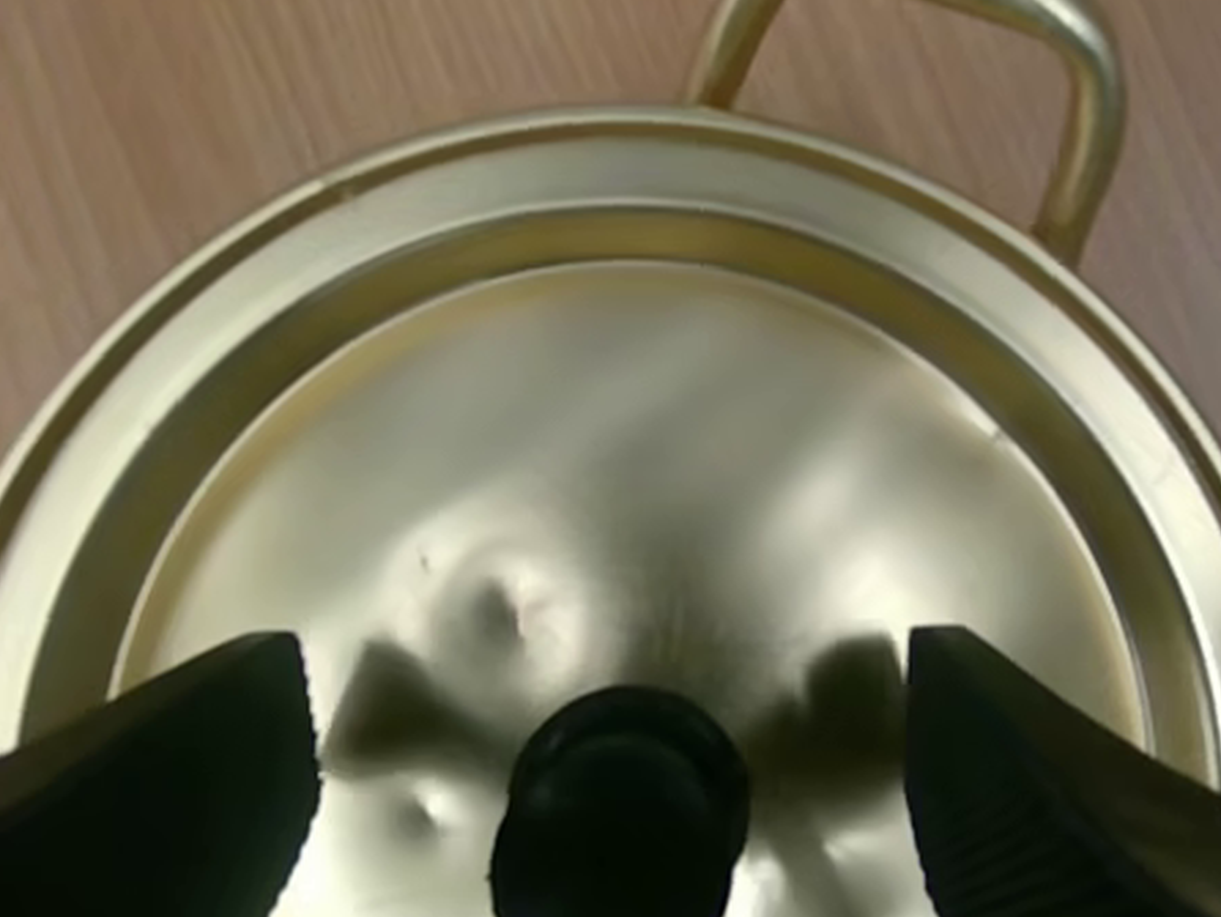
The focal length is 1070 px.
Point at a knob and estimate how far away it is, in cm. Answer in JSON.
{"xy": [622, 830], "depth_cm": 10.5}
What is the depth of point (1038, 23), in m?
0.121
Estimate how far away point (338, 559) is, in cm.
13.9
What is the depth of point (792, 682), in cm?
13.6
